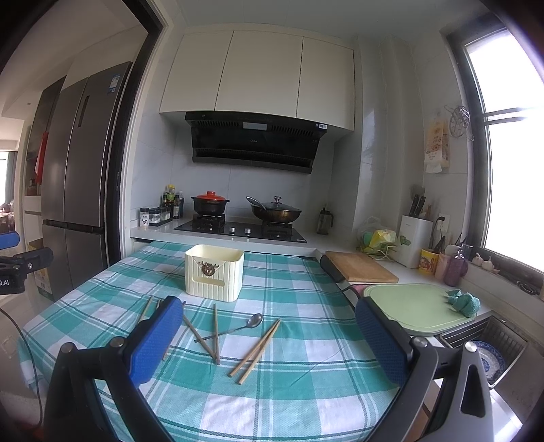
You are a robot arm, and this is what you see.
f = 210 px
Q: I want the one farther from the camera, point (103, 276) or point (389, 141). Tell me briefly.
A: Probably point (389, 141).
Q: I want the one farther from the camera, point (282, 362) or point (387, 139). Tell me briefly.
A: Probably point (387, 139).
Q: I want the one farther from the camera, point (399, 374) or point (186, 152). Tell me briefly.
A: Probably point (186, 152).
